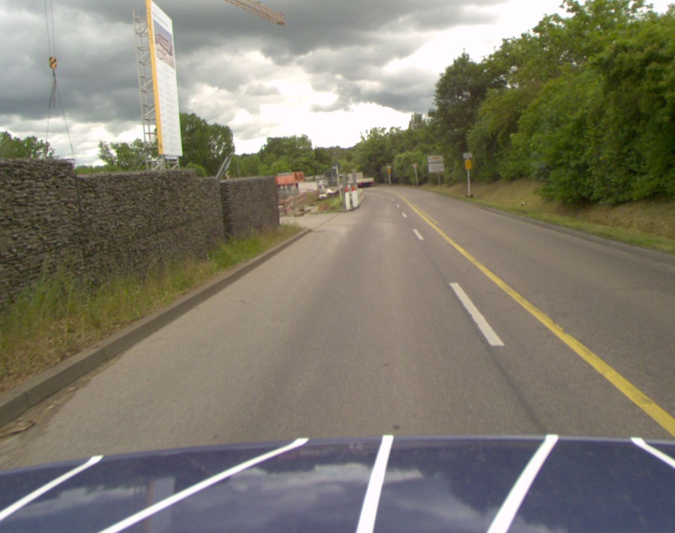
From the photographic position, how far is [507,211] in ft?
63.4

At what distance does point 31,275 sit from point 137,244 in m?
2.19

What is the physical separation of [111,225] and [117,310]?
1.41 meters

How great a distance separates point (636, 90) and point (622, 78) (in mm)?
1546

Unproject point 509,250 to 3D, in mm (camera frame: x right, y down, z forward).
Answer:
(4077, -370, 11086)

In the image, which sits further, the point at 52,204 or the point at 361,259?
the point at 361,259

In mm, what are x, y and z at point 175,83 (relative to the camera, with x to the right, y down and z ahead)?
(-6352, -7320, 19297)

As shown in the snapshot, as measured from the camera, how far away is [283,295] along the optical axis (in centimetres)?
819

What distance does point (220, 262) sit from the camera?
35.7ft

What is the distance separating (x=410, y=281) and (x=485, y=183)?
1043 inches

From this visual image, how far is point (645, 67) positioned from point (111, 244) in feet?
34.9

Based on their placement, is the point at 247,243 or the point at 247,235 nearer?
the point at 247,243

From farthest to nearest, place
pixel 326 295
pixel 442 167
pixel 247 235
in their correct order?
pixel 442 167, pixel 247 235, pixel 326 295

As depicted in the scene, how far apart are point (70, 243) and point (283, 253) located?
6.94 m

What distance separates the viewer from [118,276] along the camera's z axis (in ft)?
23.8

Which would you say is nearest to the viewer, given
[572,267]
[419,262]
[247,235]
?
[572,267]

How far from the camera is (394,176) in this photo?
73.9m

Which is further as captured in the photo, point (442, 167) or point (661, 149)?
point (442, 167)

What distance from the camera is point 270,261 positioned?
11.6 meters

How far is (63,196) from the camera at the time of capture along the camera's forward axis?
613 cm

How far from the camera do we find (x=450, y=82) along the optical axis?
35207 millimetres

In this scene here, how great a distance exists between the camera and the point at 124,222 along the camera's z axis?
7.47 meters

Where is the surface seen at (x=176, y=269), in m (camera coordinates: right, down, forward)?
(-2.63, 0.00, 8.57)
